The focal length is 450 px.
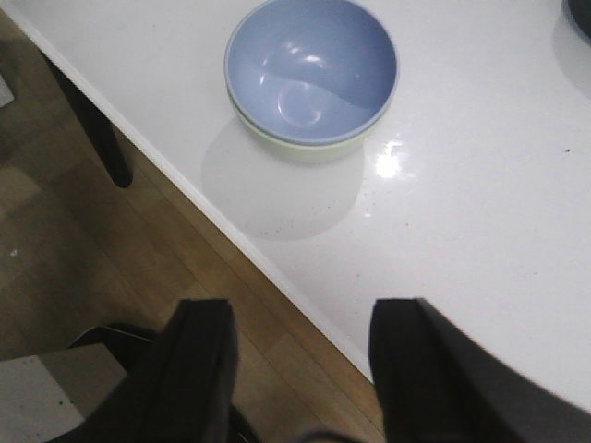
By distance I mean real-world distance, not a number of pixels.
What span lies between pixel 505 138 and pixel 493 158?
2.6cm

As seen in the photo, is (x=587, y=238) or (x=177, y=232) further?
(x=177, y=232)

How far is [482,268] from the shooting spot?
1.181ft

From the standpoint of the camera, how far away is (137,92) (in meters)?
0.429

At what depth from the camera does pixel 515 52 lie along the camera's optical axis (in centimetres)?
46.2

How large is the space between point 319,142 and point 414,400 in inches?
10.49

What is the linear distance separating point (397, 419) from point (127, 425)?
48 millimetres

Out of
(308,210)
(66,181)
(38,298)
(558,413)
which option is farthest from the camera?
(66,181)

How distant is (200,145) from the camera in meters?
0.405

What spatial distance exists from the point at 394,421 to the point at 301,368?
1028mm

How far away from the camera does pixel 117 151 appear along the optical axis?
111.0 cm

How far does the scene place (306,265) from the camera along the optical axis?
1.176 feet

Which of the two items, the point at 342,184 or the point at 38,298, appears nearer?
the point at 342,184

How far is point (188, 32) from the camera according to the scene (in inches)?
18.21

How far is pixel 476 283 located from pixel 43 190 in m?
1.235

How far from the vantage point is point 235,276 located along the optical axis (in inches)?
45.52

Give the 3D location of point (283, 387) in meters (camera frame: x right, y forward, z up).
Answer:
(-0.020, 1.046, -0.404)

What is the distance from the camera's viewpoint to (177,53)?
0.450m

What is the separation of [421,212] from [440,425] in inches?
12.57

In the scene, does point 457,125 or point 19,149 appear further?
point 19,149

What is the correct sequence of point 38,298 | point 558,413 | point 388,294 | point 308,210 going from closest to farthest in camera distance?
point 558,413
point 388,294
point 308,210
point 38,298

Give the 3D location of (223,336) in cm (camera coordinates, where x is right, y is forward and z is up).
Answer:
(-1.4, 9.6, -2.6)

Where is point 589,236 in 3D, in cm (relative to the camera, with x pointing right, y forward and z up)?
(24.2, 37.4, -2.1)
